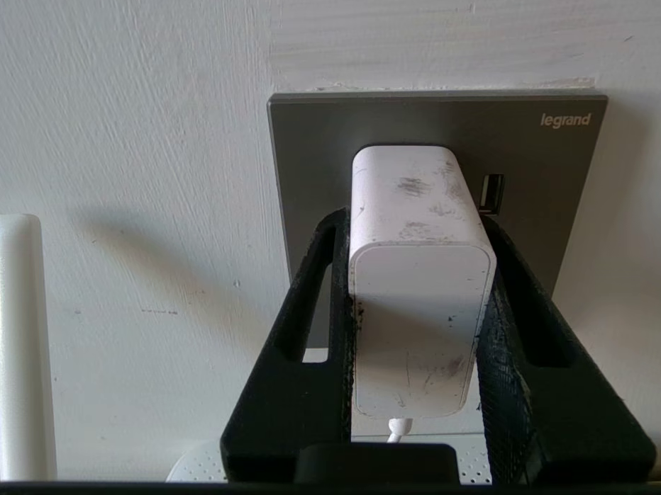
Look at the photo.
To slide the wall socket toward the centre of the photo, which side of it should I push, right or left? Answer in JSON.
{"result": "right"}

Would turning the camera to the left make the wall socket drift toward the edge of the frame? Answer in JSON.
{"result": "yes"}

If the picture were flipped upside down, would the wall socket be below the adapter? Answer in JSON.
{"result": "yes"}

Measuring in pixels up from the bottom edge of the photo, is the adapter at a greater height than the wall socket? Answer in JSON.
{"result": "no"}

